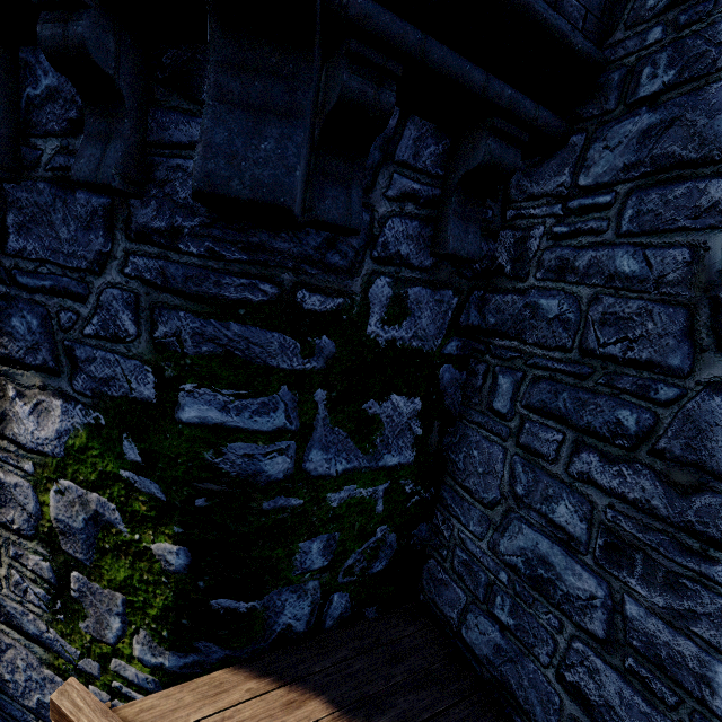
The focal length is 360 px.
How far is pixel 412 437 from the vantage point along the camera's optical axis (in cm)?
307

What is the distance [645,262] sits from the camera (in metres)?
2.04

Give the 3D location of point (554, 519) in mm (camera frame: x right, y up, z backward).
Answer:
(1303, -1068, -2432)

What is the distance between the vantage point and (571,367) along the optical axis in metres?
2.38

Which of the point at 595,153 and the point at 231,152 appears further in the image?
the point at 595,153

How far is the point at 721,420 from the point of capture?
68.4 inches

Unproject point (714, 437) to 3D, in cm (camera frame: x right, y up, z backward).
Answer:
(172, -37, -176)

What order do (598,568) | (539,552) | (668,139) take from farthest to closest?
(539,552), (598,568), (668,139)

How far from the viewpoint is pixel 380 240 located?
2.47 metres

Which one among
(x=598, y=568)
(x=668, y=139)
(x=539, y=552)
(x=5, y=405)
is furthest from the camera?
(x=5, y=405)

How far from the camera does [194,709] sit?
2371mm

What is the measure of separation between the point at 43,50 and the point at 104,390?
6.32 ft

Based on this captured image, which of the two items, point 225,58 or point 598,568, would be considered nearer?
point 225,58

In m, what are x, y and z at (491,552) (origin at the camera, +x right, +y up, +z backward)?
(1.03, -1.52, -2.87)

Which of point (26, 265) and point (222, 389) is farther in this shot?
point (26, 265)

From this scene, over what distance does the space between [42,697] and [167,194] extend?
15.1 ft

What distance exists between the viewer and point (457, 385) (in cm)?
316

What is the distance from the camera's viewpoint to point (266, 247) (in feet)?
7.16

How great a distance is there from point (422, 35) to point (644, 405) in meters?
2.29

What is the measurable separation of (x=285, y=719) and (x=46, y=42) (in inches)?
163

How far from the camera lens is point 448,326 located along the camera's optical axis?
294 centimetres

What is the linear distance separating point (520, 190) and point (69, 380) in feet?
12.0

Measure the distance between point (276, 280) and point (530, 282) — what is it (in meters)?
1.83
